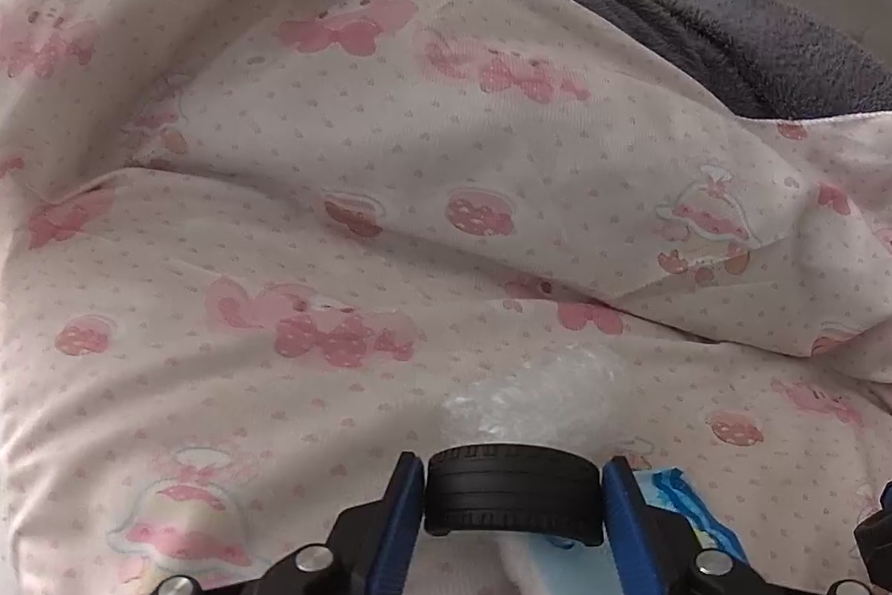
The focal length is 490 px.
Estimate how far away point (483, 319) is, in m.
0.20
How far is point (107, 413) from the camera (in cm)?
11.6
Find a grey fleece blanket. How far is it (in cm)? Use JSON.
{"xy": [715, 13], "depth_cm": 28.3}
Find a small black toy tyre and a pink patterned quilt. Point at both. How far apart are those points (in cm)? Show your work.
Small black toy tyre: at (512, 500), depth ≈ 10.6 cm
Pink patterned quilt: at (356, 213), depth ≈ 20.7 cm
Offset in the image plane ≈ 11.6 cm
Depth offset = 20.7 - 10.6 = 10.1 cm
Distance = sqrt(offset in the image plane^2 + depth offset^2) = sqrt(11.6^2 + 10.1^2) = 15.4 cm
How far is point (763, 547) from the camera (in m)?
0.16
